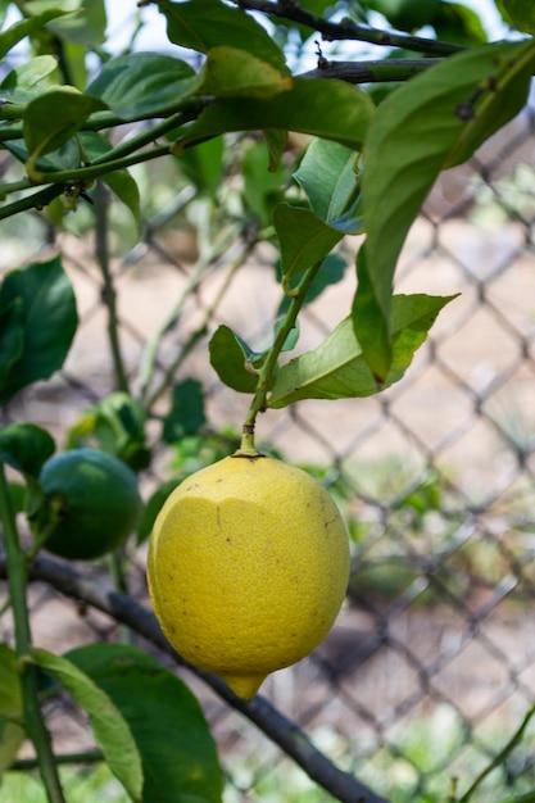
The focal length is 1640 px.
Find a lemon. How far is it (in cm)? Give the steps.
Location: (248, 568)
Opposite edges: (232, 689), (263, 458)
Span in the image = √((263 - 232)² + (689 - 458)²) = 233 px
Actual span ≈ 8.4 cm
Depth = focal length · actual span / span in the image = 1640 · 8.4 / 233 = 59.1 cm
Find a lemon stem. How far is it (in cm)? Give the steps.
Location: (272, 359)
Opposite edges: (239, 452), (321, 259)
Span in the image = √((321 - 239)² + (452 - 259)²) = 210 px
Actual span ≈ 7.8 cm
Depth = focal length · actual span / span in the image = 1640 · 7.8 / 210 = 60.9 cm
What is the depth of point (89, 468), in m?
0.900
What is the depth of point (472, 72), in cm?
48.4
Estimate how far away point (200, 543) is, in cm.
59.0
